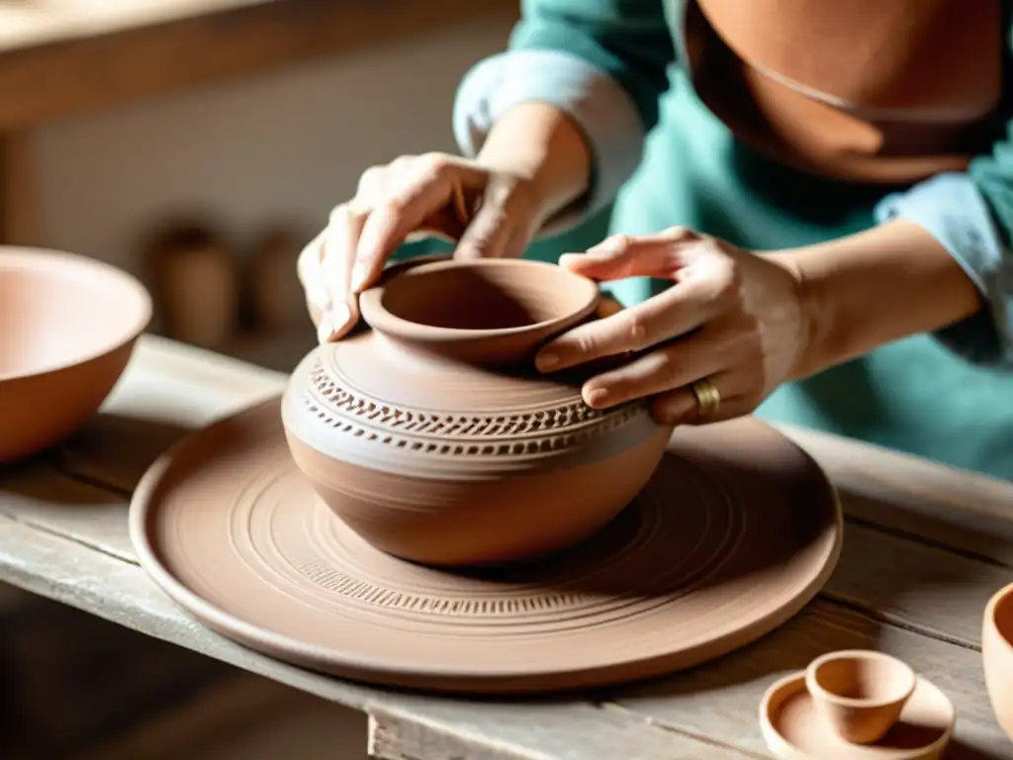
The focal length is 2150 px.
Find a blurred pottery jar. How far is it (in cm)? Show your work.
Position in the image: (195, 285)
Opposite edges: (177, 224), (214, 349)
Size in pixels = sqrt((214 - 177)^2 + (349 - 224)^2) = 130 px
Real size ≈ 12.6 cm
Depth = focal length * real size / size in pixels = 2150 * 12.6 / 130 = 208.4 cm
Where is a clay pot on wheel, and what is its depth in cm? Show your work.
Position in the image: (464, 418)
Opposite edges: (294, 378), (656, 463)
Size in pixels = sqrt((656 - 294)^2 + (463 - 378)^2) = 372 px
Real size ≈ 17.5 cm
Depth = focal length * real size / size in pixels = 2150 * 17.5 / 372 = 101.1 cm
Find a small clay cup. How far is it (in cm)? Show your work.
Position in the image: (860, 692)
Opposite edges: (805, 683), (908, 700)
Size in pixels = sqrt((908 - 805)^2 + (700 - 683)^2) = 104 px
Real size ≈ 4.5 cm
Depth = focal length * real size / size in pixels = 2150 * 4.5 / 104 = 93.0 cm
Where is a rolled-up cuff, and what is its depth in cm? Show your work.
Position in the image: (572, 98)
Opposite edges: (472, 70), (636, 163)
Size in pixels = sqrt((636 - 472)^2 + (163 - 70)^2) = 189 px
Real size ≈ 11.7 cm
Depth = focal length * real size / size in pixels = 2150 * 11.7 / 189 = 133.1 cm
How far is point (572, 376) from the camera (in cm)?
101.9
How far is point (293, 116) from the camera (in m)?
2.169
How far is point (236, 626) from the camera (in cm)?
98.4
